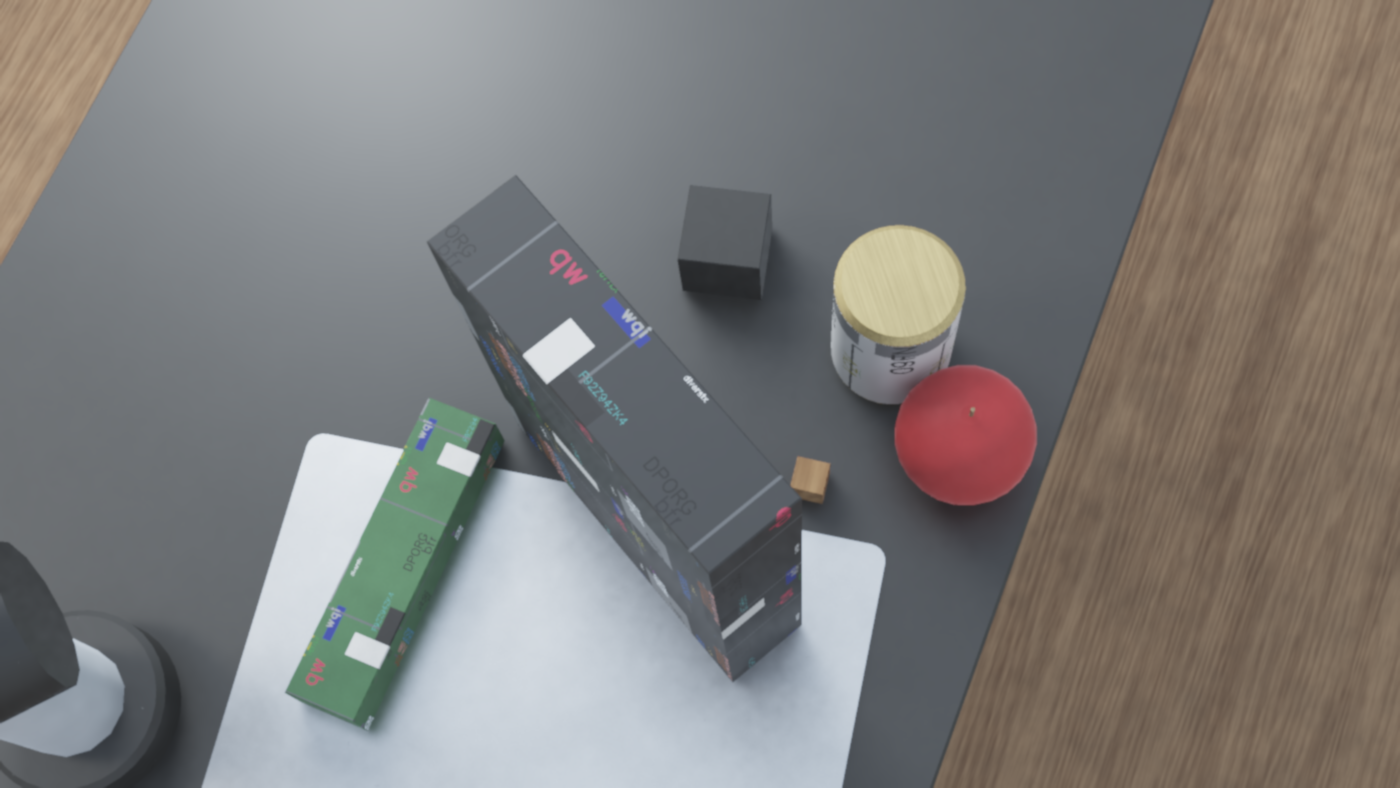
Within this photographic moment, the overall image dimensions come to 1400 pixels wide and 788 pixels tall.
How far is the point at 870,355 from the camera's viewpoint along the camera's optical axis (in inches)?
38.99

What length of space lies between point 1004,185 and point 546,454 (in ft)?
1.123

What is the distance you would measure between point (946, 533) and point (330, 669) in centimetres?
37.2

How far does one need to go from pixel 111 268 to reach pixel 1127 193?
0.660m

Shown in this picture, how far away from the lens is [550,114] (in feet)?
3.755

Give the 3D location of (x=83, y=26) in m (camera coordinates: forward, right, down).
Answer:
(2.087, -0.746, -0.445)

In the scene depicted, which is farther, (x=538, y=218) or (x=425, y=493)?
(x=425, y=493)

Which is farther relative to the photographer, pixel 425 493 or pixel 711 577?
pixel 425 493

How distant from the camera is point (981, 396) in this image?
986 millimetres

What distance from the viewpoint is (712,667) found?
1.018 m

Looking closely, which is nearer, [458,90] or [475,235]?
[475,235]

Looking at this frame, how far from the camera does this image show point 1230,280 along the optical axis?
1898 millimetres

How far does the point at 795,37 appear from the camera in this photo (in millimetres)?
1153

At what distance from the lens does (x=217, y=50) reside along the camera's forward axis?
3.854ft

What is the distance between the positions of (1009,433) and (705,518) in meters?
0.286

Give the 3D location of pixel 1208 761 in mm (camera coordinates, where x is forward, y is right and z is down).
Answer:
(1732, 511, 369)

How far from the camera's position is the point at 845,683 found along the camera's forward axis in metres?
1.010
